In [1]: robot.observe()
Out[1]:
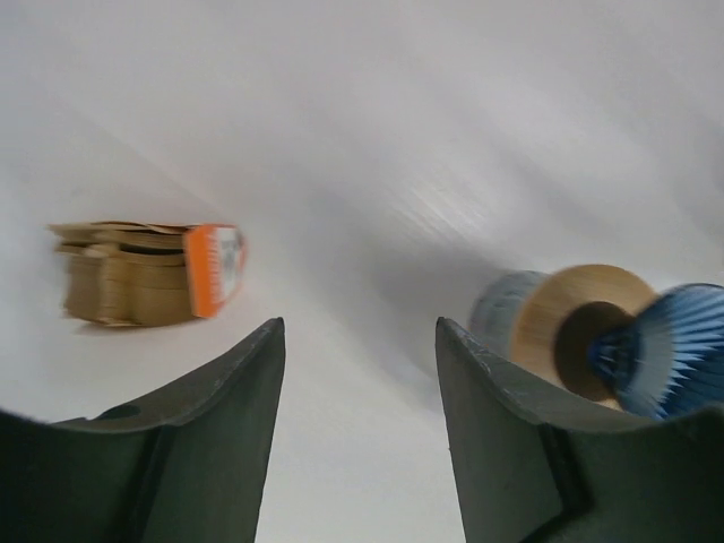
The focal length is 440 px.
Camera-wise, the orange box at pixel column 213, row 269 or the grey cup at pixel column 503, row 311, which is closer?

The orange box.

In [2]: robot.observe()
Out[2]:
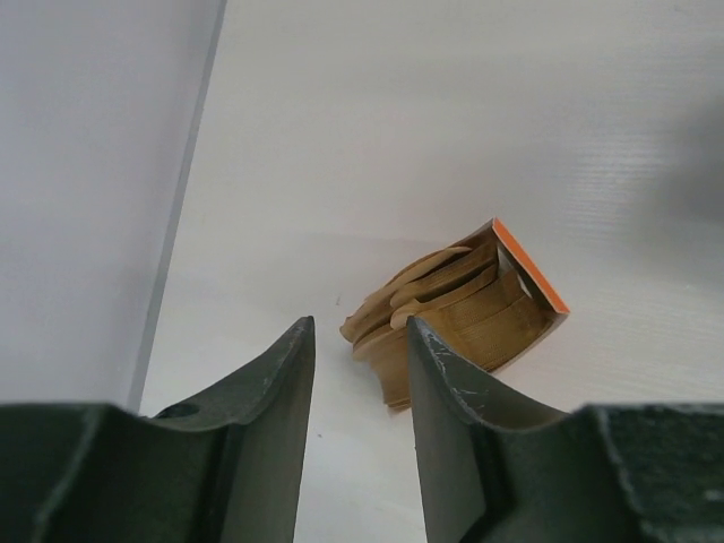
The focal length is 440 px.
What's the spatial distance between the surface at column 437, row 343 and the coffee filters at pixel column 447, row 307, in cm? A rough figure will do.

10 centimetres.

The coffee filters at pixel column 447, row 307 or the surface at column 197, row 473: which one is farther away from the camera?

The coffee filters at pixel column 447, row 307.

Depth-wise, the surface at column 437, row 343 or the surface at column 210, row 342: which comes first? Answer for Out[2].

The surface at column 437, row 343.

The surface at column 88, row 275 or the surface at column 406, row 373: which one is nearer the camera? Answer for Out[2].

The surface at column 406, row 373.

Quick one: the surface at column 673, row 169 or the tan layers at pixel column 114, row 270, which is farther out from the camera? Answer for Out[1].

The surface at column 673, row 169.

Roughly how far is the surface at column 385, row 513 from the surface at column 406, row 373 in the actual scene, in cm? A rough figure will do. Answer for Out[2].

14 centimetres.

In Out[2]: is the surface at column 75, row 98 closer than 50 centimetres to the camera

Yes.

